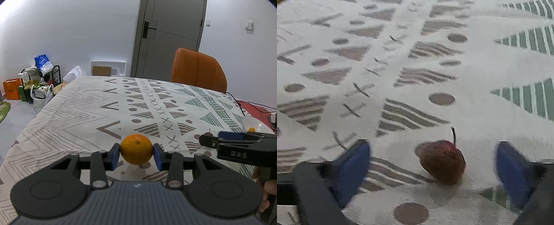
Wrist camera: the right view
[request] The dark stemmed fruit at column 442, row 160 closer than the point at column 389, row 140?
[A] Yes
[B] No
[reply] A
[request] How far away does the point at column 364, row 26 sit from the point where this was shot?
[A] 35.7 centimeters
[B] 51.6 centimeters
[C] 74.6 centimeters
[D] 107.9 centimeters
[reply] A
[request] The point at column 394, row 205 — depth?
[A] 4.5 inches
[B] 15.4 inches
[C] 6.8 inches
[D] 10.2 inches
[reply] C
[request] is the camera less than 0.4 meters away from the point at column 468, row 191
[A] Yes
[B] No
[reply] A
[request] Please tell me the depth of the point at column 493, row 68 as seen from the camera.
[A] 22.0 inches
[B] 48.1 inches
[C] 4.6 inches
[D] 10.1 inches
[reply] D
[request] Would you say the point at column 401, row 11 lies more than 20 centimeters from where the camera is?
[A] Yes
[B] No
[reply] A
